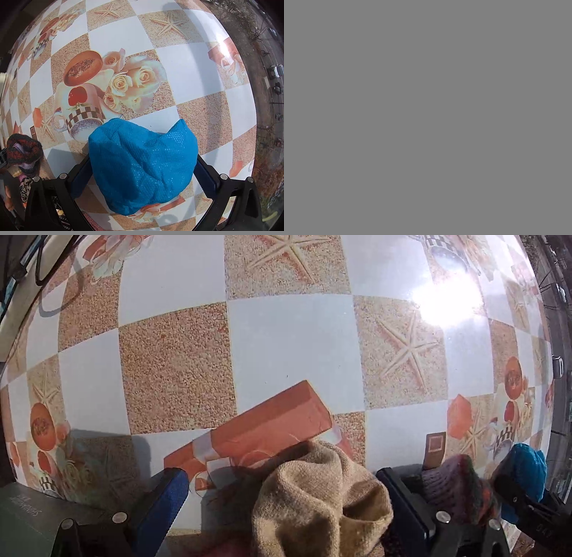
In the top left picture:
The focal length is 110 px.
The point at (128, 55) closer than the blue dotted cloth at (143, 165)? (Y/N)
N.
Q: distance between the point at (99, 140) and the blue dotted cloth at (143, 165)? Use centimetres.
3.6 cm.
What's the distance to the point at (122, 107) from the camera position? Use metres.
0.104 m.
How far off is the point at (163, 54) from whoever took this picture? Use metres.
0.097 m.
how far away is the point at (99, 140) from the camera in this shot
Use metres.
0.073 m.
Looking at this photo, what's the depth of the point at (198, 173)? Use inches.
3.4 in.
